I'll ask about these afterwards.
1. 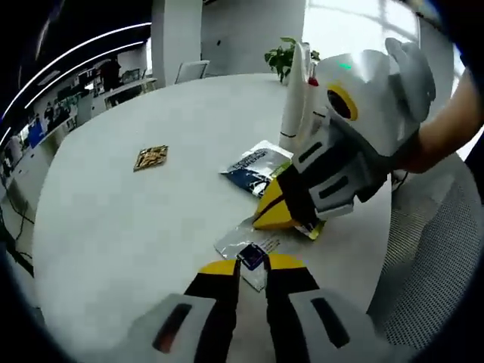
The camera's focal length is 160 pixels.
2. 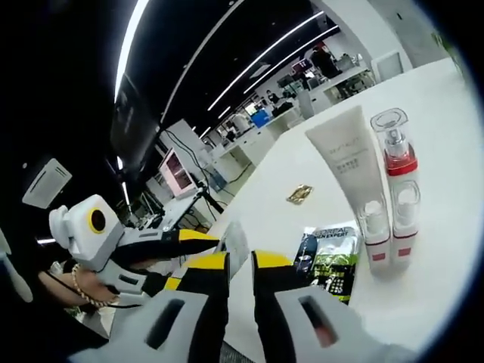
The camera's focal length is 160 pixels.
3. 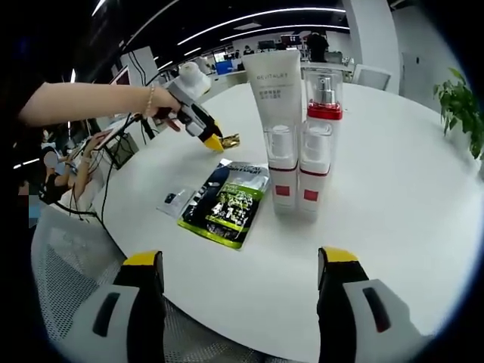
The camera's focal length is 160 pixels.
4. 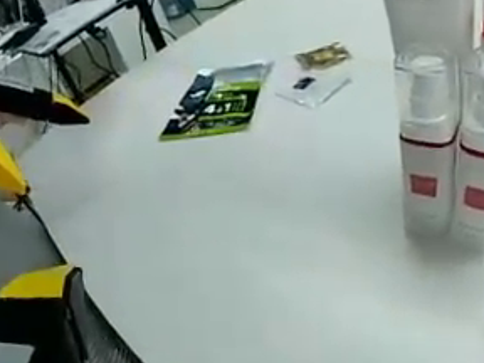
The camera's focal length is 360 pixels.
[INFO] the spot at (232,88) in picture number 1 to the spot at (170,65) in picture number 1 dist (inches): 89
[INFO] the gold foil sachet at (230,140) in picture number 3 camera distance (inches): 15
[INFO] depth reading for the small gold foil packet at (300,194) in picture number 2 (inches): 16
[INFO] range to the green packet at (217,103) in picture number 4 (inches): 17
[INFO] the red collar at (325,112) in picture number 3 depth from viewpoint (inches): 5
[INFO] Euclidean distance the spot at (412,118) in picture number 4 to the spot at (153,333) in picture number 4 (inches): 8
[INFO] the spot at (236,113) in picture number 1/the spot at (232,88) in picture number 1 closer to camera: spot at (236,113) in picture number 1
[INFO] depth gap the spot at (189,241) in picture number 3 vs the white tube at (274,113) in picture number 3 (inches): 2
